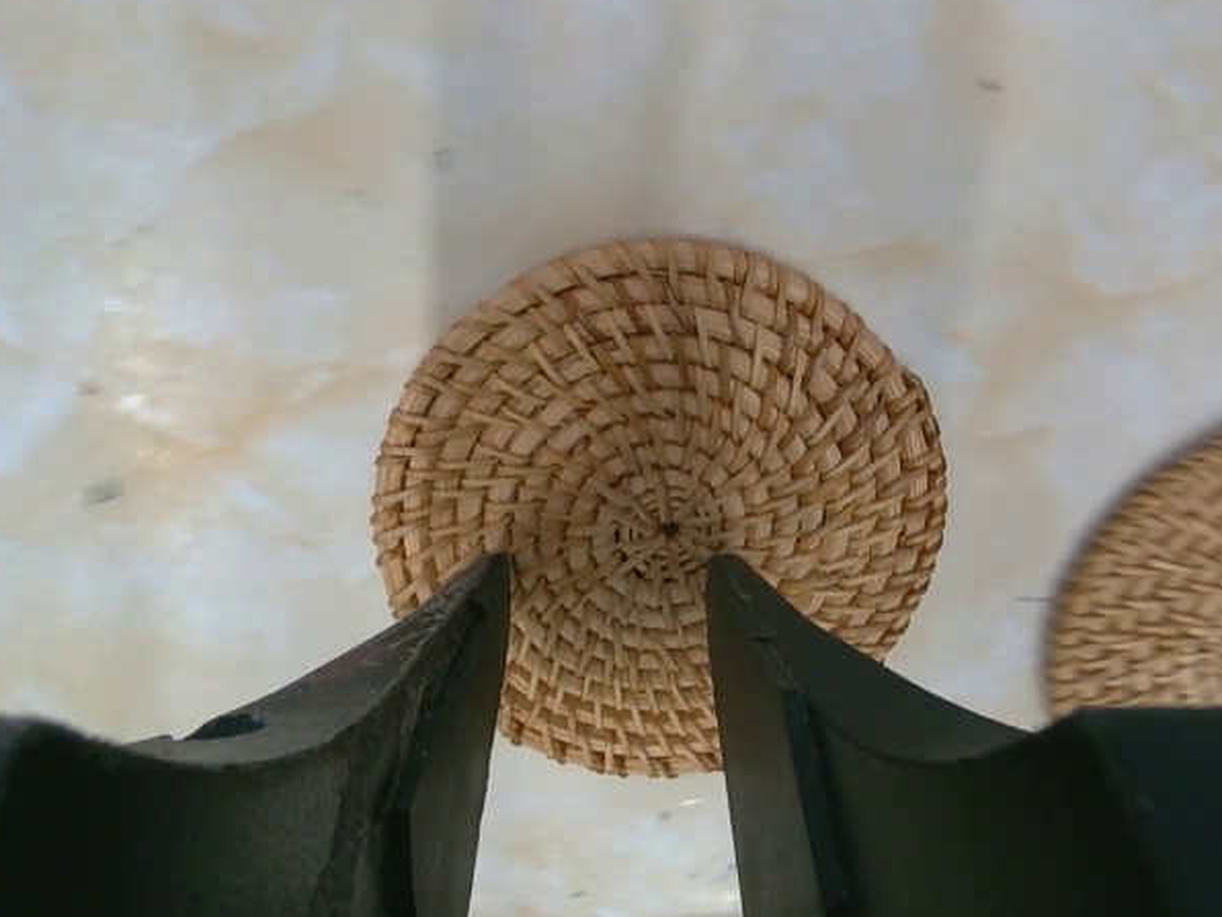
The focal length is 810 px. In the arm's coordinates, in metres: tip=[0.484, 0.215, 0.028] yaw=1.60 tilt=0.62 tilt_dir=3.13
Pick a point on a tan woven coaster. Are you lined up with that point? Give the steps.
Tan woven coaster: at (650, 407)
Where the gripper would land if lowered vertically: (609, 562)
Error right in the picture ≈ 0.007 m
Error up in the picture ≈ 0.030 m
Picture right, in the arm's axes = (cos(yaw), sin(yaw)) = (cos(1.60), sin(1.60)) = (-0.029, 1.000)
Picture up, in the arm's axes = (-sin(yaw), cos(yaw)) = (-1.000, -0.029)
Move = error right × picture right + error up × picture up = 0.007 × (-0.029, 1.000) + 0.030 × (-1.000, -0.029) = (-0.030, 0.006) m
Target = tip + move = (0.484, 0.215) + (-0.030, 0.006) = (0.454, 0.221) m
Distance to move = √((-0.030)² + 0.006²) = 0.031 m
Lined up (within 0.02 m)? 0.031 ≥ 0.02, so no
